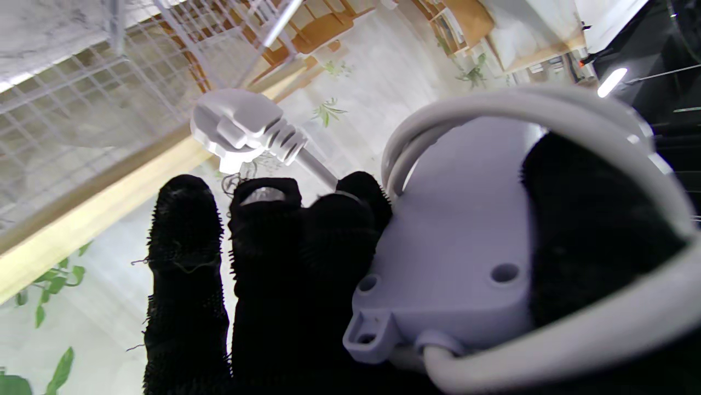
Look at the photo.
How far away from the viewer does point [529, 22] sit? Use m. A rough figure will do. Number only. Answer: 1.04
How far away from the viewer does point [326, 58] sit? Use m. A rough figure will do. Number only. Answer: 0.71
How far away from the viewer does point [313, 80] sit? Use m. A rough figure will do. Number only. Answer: 0.69
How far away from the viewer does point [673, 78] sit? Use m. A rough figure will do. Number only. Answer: 3.28
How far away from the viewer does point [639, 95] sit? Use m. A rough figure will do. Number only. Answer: 3.14
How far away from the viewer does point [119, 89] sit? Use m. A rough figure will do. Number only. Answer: 0.54
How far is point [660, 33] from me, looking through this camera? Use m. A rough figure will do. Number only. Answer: 3.64
